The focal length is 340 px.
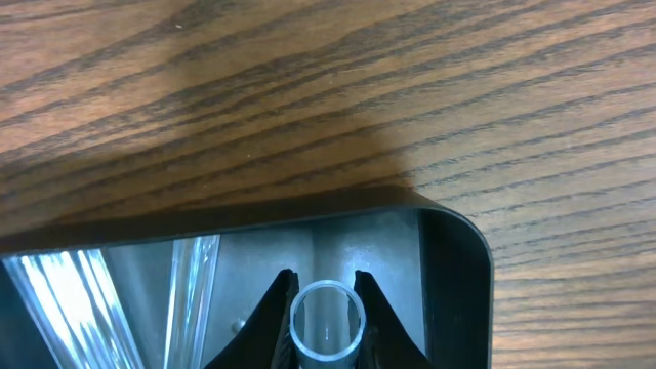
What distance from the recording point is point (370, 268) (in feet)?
0.46

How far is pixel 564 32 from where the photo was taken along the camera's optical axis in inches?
4.66

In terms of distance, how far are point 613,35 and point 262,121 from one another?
0.13m

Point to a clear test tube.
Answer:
(328, 320)

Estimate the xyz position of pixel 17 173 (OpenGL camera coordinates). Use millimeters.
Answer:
(-125, 6, -135)

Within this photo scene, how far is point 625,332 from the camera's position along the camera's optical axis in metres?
0.15

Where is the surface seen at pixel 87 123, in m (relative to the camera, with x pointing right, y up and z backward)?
(-0.092, 0.025, -0.129)

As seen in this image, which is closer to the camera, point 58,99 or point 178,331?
point 58,99

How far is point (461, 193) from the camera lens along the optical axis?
13.4cm

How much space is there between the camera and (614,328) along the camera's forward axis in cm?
15.1

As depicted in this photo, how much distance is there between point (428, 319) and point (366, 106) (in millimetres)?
95

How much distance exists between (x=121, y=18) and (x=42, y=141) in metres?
0.06

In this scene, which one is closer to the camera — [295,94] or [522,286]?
[295,94]

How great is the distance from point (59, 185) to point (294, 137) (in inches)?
3.85

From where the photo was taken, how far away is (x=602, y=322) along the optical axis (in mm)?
150

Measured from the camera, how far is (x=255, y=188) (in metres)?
0.13

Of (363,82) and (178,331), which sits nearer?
(363,82)

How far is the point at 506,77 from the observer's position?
12.3 cm
